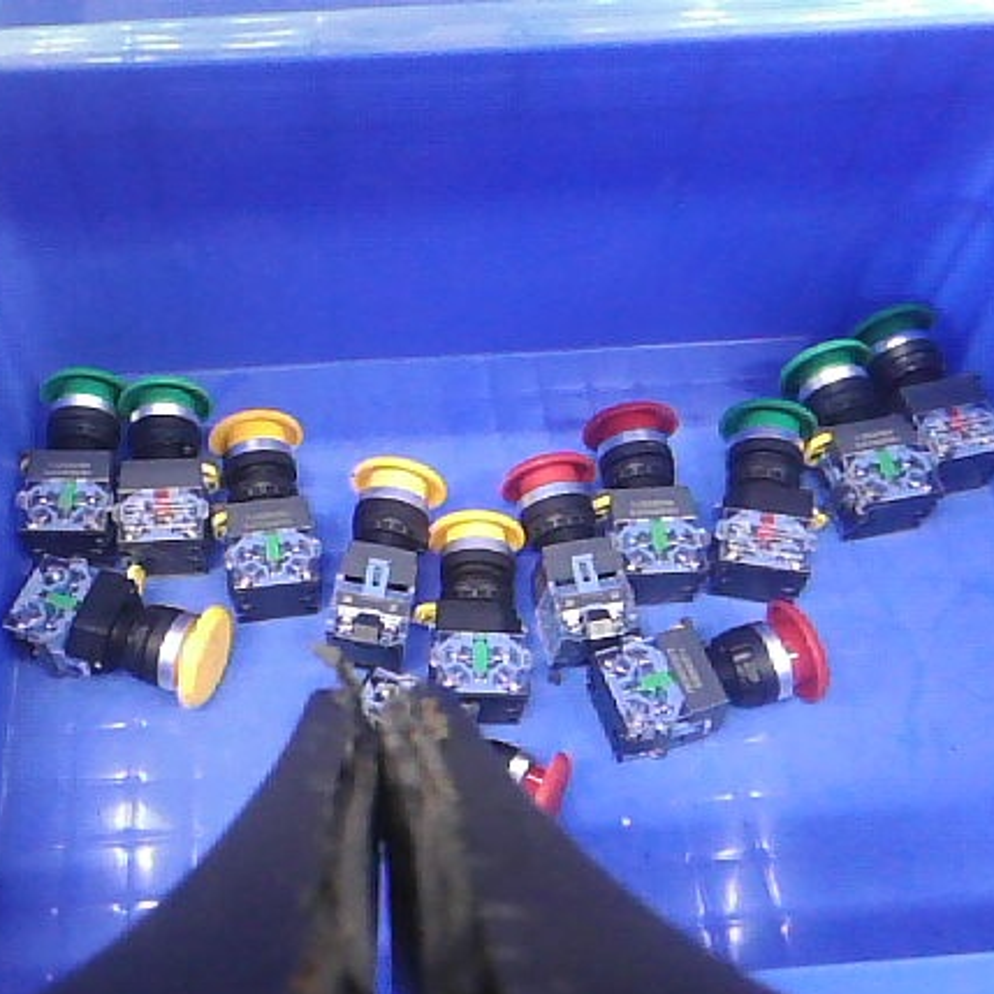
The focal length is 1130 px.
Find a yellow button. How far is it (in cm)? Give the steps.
Position in the image: (212, 638)
Edge pixels: (186, 707), (220, 606)
Apparent size = sqrt((220 - 186)^2 + (707 - 606)^2) = 107 px
Physical size: about 3.7 cm
Distance from the camera = focal length * physical size / apparent size = 1130 * 3.7 / 107 = 39.1 cm
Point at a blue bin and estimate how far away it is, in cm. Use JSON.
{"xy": [452, 249], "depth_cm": 45.6}
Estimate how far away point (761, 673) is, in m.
0.40
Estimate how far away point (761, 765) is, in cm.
40.7
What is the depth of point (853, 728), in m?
0.41
